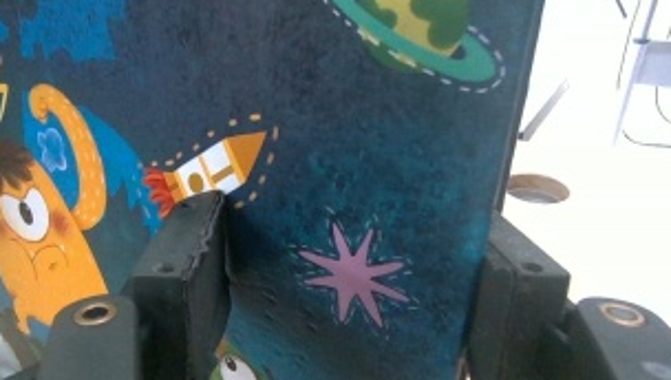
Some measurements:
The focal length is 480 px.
What depth does the camera see the book @ (305, 135) at (cm)? 8.2
What is the depth value of pixel (455, 7) (cm)? 6.7
What depth would a depth sensor at the camera report for pixel (385, 197) (cm)? 7.9
